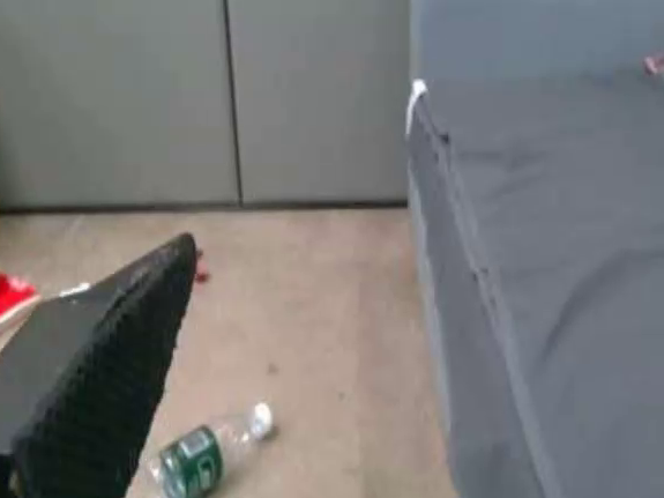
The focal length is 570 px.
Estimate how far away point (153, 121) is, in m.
1.300
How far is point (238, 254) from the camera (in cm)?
119.0
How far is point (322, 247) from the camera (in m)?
1.228
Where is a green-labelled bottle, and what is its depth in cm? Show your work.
Position in the image: (201, 460)
Opposite edges: (158, 489), (274, 417)
Apparent size = sqrt((274 - 158)^2 + (489 - 417)^2) = 137 px
Physical size ≈ 16.8 cm
Depth = focal length * physical size / apparent size = 570 * 16.8 / 137 = 69.9 cm
